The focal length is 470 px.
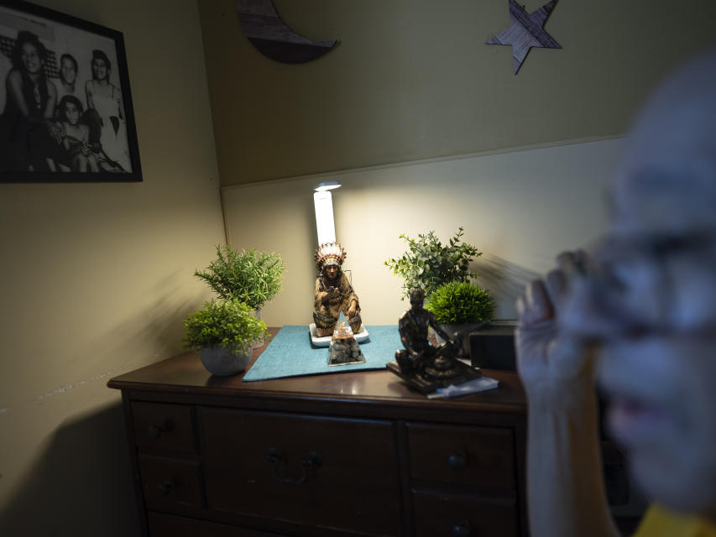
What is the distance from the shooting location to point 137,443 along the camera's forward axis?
4.73ft

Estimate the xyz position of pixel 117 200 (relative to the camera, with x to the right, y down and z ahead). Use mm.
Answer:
(-814, -228, 1611)

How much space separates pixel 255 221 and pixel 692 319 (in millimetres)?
1861

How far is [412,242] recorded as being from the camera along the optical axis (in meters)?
1.57

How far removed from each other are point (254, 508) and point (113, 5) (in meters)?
1.68

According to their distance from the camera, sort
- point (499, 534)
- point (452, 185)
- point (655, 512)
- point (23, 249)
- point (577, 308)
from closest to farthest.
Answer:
point (577, 308)
point (655, 512)
point (499, 534)
point (23, 249)
point (452, 185)

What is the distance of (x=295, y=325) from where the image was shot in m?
1.92

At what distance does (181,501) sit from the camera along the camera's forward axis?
138 cm

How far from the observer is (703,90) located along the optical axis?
0.88 ft

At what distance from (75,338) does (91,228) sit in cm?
35

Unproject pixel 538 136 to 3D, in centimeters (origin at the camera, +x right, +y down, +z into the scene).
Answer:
(58, -42, 151)

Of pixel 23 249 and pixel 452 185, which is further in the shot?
pixel 452 185

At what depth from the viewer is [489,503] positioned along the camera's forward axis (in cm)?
102

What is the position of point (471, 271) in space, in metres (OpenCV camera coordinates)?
(0.39, 0.01, 1.62)

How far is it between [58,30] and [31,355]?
3.17ft

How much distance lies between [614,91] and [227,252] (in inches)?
58.5

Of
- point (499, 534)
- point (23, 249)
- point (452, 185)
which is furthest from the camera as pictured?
point (452, 185)

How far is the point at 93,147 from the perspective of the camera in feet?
5.03

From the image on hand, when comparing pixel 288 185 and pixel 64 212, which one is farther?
pixel 288 185

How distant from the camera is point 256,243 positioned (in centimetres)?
200

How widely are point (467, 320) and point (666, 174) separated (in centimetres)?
109

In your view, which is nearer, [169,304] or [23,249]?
[23,249]

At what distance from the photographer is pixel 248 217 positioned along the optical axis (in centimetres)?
201
